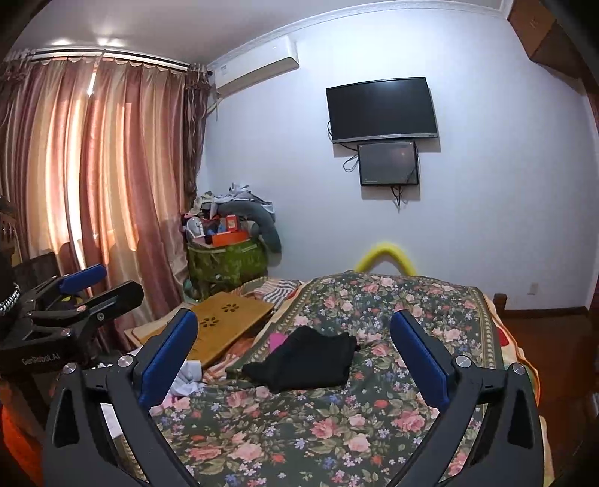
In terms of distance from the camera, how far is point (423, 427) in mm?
285

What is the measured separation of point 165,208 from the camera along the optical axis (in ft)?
5.748

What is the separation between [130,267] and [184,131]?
4.392 feet

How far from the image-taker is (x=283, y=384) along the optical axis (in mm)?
467

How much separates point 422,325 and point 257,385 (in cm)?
53.0

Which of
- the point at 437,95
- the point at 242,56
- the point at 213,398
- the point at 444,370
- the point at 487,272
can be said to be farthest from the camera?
the point at 242,56

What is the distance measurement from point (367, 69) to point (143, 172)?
1.883 m

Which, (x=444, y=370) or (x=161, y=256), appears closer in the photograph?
(x=444, y=370)

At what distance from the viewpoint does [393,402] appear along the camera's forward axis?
373mm

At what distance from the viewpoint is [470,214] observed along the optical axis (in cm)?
119.9

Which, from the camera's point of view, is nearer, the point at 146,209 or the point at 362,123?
the point at 362,123

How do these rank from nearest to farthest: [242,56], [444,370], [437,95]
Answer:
[444,370]
[437,95]
[242,56]

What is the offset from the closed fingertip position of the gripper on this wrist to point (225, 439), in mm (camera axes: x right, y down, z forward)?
(-125, 312, 173)

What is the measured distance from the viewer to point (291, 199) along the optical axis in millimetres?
1822

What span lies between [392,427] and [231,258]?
1.536 m

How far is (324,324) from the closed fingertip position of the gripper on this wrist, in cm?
67.9

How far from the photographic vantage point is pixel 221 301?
104.6 cm

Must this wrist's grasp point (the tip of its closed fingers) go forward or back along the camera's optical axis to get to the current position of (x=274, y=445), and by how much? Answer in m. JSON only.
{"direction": "forward", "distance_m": 0.139}

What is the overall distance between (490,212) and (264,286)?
1.552 m

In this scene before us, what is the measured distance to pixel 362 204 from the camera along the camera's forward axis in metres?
1.561

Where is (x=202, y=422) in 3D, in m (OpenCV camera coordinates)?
(-0.198, 0.381, 0.374)

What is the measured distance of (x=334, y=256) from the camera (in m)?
1.769

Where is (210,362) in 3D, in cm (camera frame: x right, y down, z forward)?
(-26.7, 37.0, 65.6)

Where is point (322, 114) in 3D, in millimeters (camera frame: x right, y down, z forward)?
(218, -1006, 1514)

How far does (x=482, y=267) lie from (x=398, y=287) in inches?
39.83

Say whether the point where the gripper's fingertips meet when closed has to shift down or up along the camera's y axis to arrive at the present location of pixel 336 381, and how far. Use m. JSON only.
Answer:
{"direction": "down", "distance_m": 0.248}

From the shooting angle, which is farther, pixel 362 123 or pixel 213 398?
pixel 362 123
